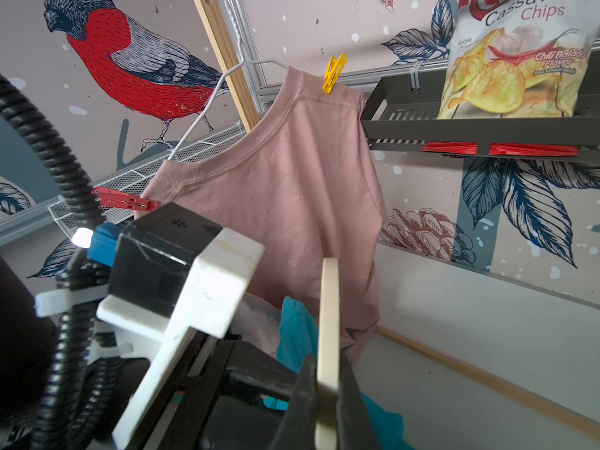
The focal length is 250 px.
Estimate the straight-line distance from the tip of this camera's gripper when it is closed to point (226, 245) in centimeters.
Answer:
5.7

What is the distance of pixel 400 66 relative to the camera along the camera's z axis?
0.481 metres

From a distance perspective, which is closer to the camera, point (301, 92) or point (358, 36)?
point (301, 92)

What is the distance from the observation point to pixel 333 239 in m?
0.454

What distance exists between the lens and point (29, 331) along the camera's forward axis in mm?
124

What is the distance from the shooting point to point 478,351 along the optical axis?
1.433ft

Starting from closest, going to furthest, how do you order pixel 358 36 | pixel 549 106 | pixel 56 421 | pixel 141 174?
pixel 56 421, pixel 549 106, pixel 358 36, pixel 141 174

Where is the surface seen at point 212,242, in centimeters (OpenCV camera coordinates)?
(-3.3, 0.6, 10.1)

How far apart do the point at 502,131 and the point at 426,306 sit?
0.366 m

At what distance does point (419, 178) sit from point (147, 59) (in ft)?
2.173

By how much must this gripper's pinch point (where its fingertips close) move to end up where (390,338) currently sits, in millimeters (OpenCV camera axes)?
(176, 166, 405)

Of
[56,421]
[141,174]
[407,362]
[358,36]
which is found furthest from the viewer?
[141,174]

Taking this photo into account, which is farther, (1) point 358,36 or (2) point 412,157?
(2) point 412,157

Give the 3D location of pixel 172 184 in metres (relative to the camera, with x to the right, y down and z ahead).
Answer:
(-0.149, -0.045, 0.314)

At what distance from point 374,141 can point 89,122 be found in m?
0.551

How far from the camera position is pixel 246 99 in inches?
14.82

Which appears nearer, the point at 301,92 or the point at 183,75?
the point at 301,92

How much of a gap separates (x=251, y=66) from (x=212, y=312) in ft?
2.522

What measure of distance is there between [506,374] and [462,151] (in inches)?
14.11

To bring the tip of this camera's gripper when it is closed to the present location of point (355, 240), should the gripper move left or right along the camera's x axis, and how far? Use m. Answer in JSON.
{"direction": "right", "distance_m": 0.099}

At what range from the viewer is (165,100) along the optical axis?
0.609m

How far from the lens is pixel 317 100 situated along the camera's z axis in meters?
0.362

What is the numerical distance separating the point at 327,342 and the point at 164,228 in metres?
0.069

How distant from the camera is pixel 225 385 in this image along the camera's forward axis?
13.9 centimetres

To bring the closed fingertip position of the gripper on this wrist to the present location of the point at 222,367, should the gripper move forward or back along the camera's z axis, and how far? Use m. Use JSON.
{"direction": "forward", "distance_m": 0.045}

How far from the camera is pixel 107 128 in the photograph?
0.550 meters

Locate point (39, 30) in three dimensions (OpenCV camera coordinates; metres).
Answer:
(-0.433, -0.304, 0.462)
